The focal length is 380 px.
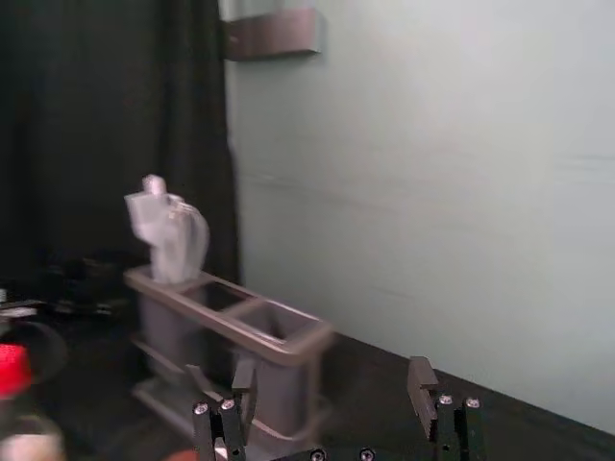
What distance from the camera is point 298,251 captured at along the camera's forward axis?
40.48 inches

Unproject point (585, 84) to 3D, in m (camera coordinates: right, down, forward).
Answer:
(0.439, -0.233, 0.591)

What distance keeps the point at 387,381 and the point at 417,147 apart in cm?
47.3

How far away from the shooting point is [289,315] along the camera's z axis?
343mm

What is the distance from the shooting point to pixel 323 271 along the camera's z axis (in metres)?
0.998

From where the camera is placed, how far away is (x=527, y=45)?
0.621 m

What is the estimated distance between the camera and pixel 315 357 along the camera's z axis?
305 millimetres

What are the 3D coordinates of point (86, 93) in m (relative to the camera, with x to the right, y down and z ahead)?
(-0.474, -0.297, 0.807)

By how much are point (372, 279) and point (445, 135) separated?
37.0cm

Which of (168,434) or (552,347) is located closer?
(168,434)

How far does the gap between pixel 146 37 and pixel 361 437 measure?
35.66 inches

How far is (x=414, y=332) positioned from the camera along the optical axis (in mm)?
889

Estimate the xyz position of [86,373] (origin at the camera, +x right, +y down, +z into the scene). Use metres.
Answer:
(-0.285, 0.183, 0.484)

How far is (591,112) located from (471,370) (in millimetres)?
556

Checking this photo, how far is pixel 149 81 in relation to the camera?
34.73 inches

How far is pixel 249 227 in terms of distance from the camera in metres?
1.114

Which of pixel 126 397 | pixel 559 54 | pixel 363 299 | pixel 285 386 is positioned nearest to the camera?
pixel 285 386

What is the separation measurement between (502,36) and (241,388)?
0.724 metres

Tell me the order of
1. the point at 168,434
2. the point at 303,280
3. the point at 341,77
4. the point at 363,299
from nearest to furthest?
the point at 168,434 < the point at 341,77 < the point at 363,299 < the point at 303,280

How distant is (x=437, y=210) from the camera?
2.559 feet

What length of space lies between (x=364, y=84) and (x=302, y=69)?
166 millimetres

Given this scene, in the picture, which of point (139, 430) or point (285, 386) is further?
point (139, 430)

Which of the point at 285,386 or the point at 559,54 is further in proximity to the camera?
the point at 559,54
